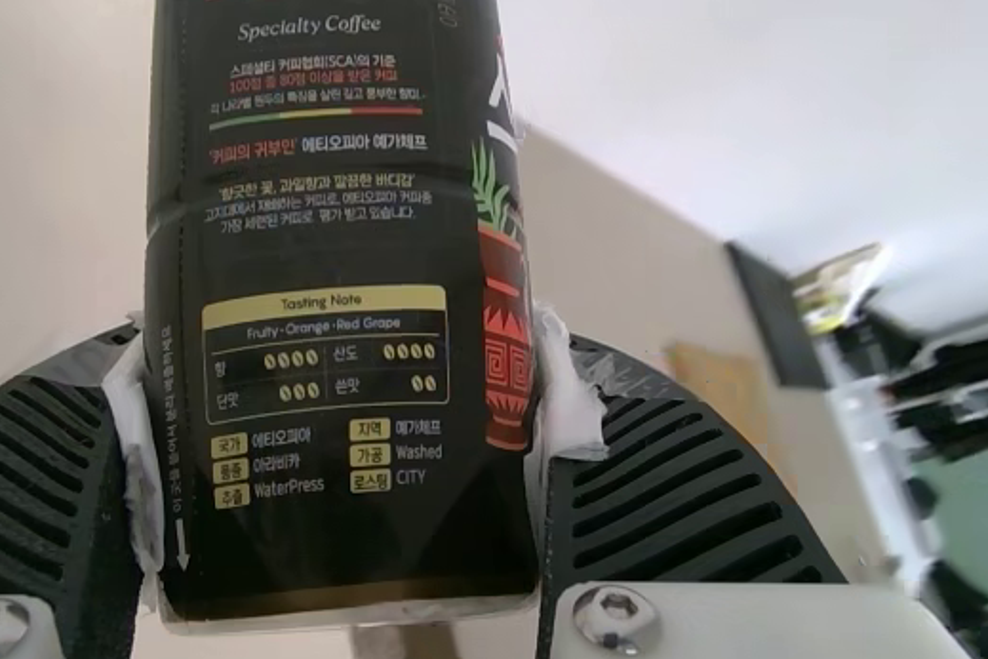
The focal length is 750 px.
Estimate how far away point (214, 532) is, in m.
0.09
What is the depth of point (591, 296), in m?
0.61
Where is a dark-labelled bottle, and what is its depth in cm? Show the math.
Position in the image: (328, 259)
Edge pixels: (146, 268), (524, 247)
Apparent size = sqrt((524 - 146)**2 + (268 - 247)**2) = 379 px
Actual size ~ 5.3 cm
Depth = focal length * actual size / apparent size = 750 * 5.3 / 379 = 10.5 cm
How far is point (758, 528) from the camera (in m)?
0.08
